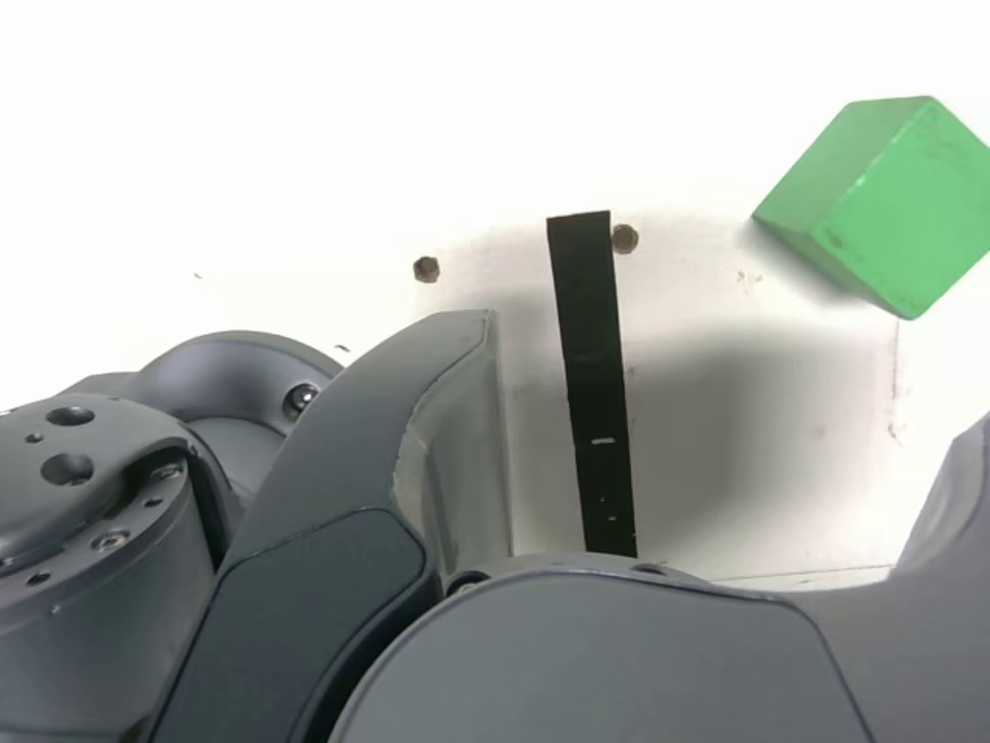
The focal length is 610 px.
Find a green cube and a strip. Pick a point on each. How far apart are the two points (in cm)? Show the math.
Green cube: pixel (882, 203), depth: about 14.7 cm
Strip: pixel (591, 389), depth: about 21.2 cm
Gap across the image: about 7.7 cm
Depth gap = 21.2 - 14.7 = 6.5 cm
Total distance = sqrt(gap across the image^2 + depth gap^2) = sqrt(7.7^2 + 6.5^2) = 10.1 cm
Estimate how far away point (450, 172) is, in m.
0.186
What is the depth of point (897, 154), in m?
0.143
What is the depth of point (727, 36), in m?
0.169
